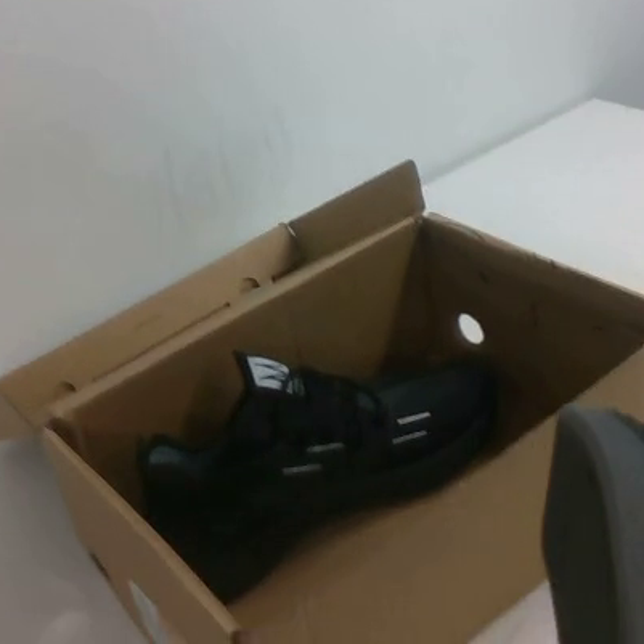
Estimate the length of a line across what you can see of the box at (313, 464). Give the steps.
True size ≈ 35.2 cm
Edges: (109, 577), (628, 292)
Size in the image = √((628 - 109)² + (577 - 292)²) = 592 px
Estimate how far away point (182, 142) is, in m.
0.850
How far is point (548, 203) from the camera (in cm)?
93.3
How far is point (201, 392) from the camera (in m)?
0.650
